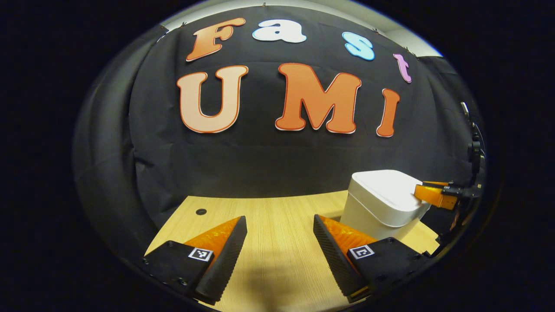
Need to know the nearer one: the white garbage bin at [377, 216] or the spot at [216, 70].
The white garbage bin at [377, 216].
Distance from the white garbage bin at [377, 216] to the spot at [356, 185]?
10.3cm.
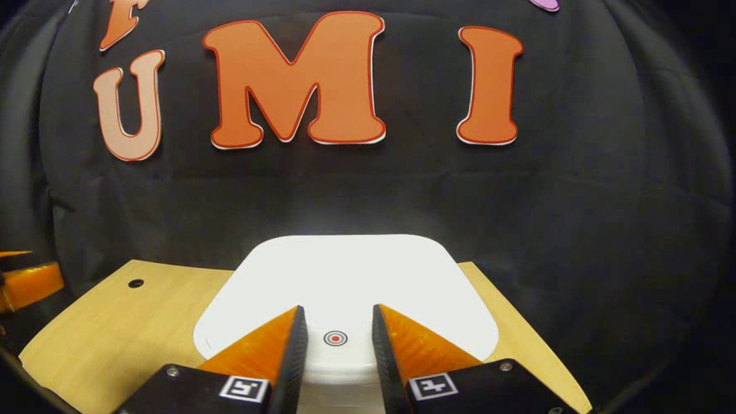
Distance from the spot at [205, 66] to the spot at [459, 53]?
51.6cm.
